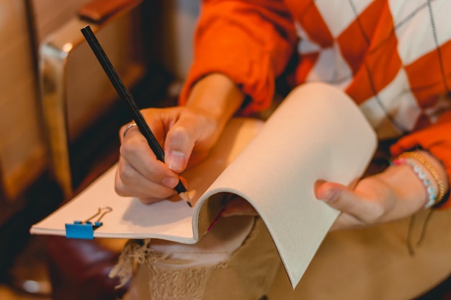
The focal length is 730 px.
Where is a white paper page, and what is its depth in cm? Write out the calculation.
Pixel: (153, 213)
Endpoints: (32, 233), (261, 125)
Span in pixels = sqrt((261 - 32)^2 + (233 - 125)^2) = 253 px
True span: about 22.3 cm
Depth = focal length * true span / span in pixels = 730 * 22.3 / 253 = 64.3 cm
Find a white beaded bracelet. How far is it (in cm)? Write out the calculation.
Pixel: (421, 178)
Endpoints: (404, 157), (436, 202)
Span in pixels = sqrt((436 - 404)^2 + (202 - 157)^2) = 55 px
True span: about 5.1 cm
Depth = focal length * true span / span in pixels = 730 * 5.1 / 55 = 67.7 cm
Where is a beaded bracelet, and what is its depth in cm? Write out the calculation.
Pixel: (423, 175)
Endpoints: (406, 152), (441, 200)
Span in pixels = sqrt((441 - 406)^2 + (200 - 152)^2) = 59 px
True span: about 5.5 cm
Depth = focal length * true span / span in pixels = 730 * 5.5 / 59 = 68.1 cm
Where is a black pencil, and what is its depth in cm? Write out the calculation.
Pixel: (129, 102)
Endpoints: (84, 27), (189, 205)
Span in pixels = sqrt((189 - 84)^2 + (205 - 27)^2) = 207 px
True span: about 16.1 cm
Depth = focal length * true span / span in pixels = 730 * 16.1 / 207 = 56.8 cm
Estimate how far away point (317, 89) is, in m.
0.711
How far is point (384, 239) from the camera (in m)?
0.730
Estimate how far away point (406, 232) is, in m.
0.736
